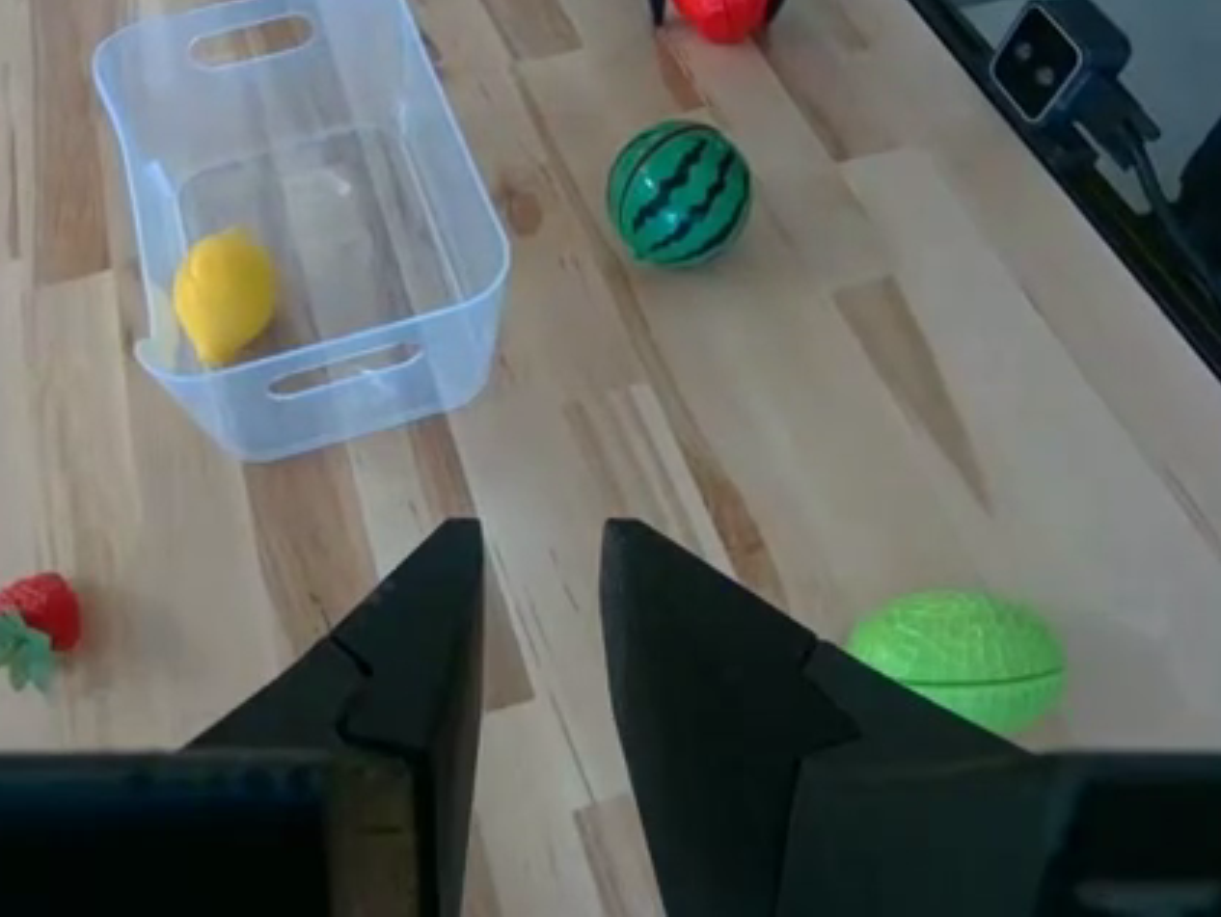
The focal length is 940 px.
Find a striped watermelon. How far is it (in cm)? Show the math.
Position in the image: (681, 175)
Edges: (679, 122), (679, 264)
Size in pixels = 264 − 122 = 142 px
True size ≈ 6.0 cm
Depth = focal length × true size ÷ size in pixels = 940 × 6.0 ÷ 142 = 39.7 cm
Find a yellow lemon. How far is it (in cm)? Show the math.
Position in the image: (218, 293)
Edges: (200, 243), (249, 341)
Size in pixels = √((249 − 200)² + (341 − 243)²) = 110 px
True size ≈ 4.6 cm
Depth = focal length × true size ÷ size in pixels = 940 × 4.6 ÷ 110 = 39.3 cm
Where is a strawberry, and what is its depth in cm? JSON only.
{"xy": [24, 629], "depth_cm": 33.1}
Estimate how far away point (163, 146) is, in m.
0.46
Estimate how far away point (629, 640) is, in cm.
9.1
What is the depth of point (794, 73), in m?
0.49
